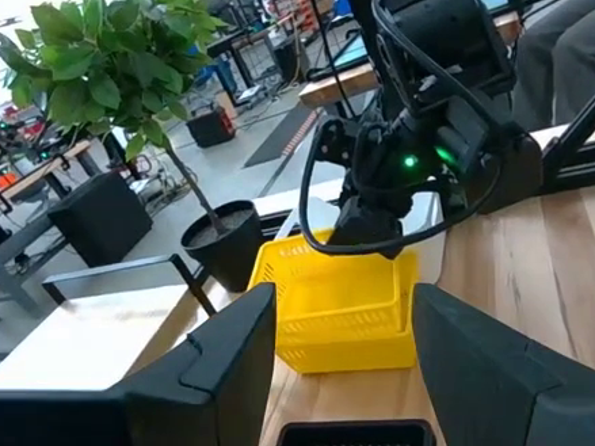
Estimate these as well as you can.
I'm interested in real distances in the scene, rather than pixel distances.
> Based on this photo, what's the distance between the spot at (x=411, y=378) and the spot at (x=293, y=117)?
449.6 centimetres.
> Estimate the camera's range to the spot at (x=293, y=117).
470.8 centimetres.
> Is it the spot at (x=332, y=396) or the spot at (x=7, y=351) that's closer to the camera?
The spot at (x=332, y=396).
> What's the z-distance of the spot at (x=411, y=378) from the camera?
39.8 centimetres.
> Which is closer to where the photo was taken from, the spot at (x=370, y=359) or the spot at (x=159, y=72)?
The spot at (x=370, y=359).
